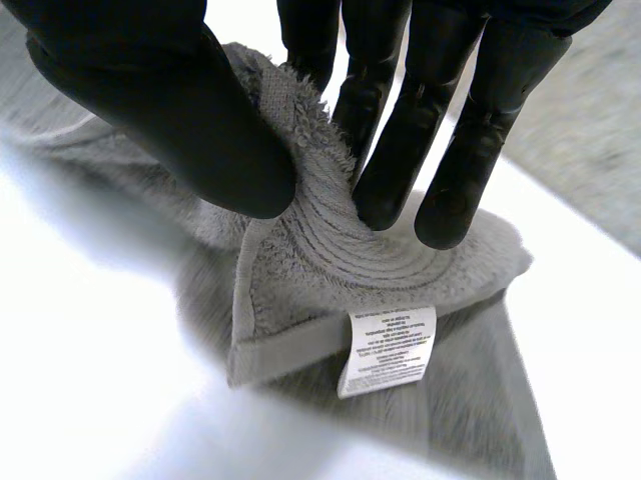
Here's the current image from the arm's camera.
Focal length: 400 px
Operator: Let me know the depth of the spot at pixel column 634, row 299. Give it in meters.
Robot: Its depth is about 0.425 m.
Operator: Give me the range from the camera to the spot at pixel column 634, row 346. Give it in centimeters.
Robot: Roughly 37.9 cm from the viewpoint.
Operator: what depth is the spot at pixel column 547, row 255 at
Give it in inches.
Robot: 17.0 in from the camera.
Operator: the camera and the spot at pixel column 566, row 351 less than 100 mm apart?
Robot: no
